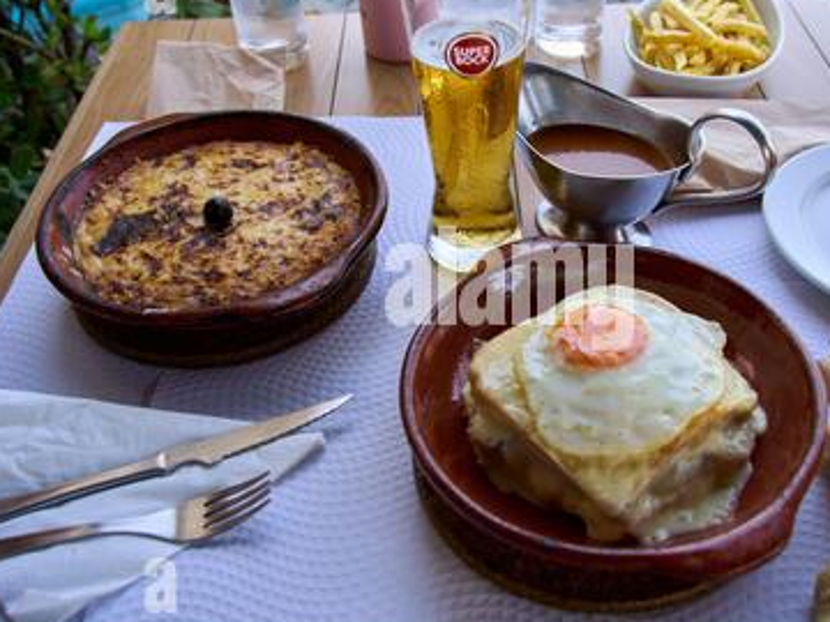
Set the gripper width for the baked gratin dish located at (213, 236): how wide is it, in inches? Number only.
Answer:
8.2
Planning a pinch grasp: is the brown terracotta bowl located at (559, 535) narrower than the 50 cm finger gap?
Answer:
yes
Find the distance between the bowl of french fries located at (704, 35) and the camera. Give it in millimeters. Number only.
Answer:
1062
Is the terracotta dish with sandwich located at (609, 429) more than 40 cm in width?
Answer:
no
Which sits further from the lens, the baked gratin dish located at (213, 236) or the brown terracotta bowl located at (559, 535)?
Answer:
baked gratin dish
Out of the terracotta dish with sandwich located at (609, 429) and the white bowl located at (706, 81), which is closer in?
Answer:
terracotta dish with sandwich
